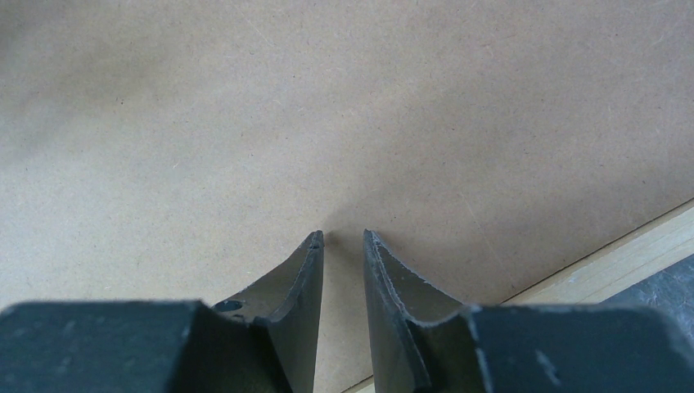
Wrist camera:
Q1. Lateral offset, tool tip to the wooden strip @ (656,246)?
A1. 12.1 cm to the right

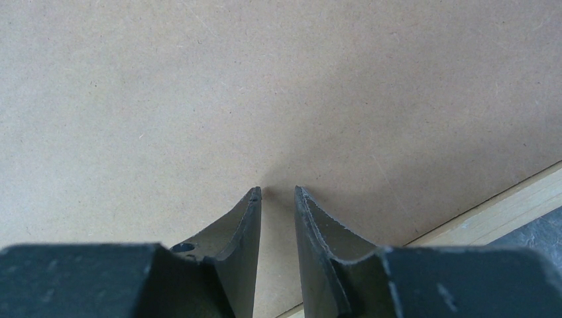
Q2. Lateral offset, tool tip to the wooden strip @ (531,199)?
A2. 12.1 cm to the right

